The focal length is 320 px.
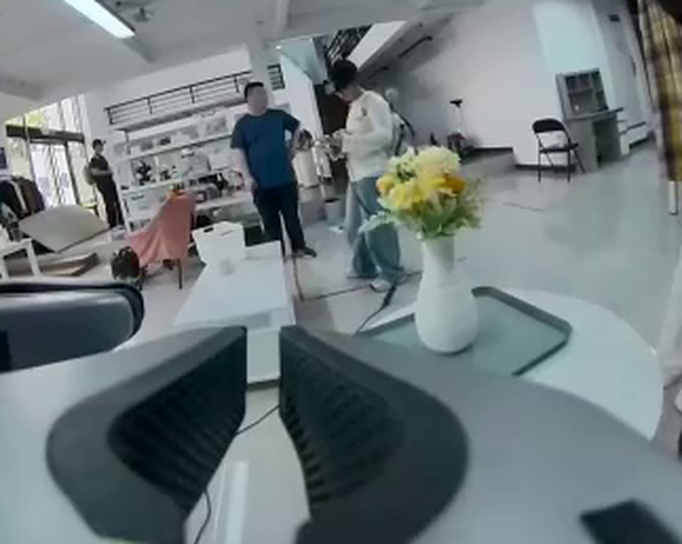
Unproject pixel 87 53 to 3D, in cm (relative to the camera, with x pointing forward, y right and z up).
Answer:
(238.1, -299.5, 247.0)

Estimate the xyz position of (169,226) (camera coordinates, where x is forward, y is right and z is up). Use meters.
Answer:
(2.567, -1.510, 0.343)

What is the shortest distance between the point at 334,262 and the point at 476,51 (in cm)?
441.0

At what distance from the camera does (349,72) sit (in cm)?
168.5

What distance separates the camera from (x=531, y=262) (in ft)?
7.286

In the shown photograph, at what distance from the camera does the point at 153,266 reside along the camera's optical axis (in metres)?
3.418

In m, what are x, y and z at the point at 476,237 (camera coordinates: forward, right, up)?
(2.830, 1.188, 0.260)

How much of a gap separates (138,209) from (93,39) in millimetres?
2151

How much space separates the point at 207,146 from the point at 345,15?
8.795ft

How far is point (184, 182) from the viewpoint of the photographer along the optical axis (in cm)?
336.2

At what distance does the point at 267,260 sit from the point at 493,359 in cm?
155.7

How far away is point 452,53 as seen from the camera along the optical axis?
4.841m

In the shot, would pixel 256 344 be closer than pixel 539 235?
Yes

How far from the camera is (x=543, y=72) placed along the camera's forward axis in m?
3.582

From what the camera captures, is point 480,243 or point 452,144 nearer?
point 480,243

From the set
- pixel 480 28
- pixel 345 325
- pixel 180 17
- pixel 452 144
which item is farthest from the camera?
pixel 452 144

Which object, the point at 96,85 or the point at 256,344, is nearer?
the point at 256,344

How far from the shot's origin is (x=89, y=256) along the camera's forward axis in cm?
372.1

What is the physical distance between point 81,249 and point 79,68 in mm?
2774

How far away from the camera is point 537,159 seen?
446.2cm

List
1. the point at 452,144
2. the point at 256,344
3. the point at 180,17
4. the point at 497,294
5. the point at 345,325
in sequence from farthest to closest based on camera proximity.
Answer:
the point at 452,144 > the point at 180,17 > the point at 345,325 > the point at 256,344 > the point at 497,294

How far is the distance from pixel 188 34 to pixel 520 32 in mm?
4601

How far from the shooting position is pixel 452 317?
537 mm
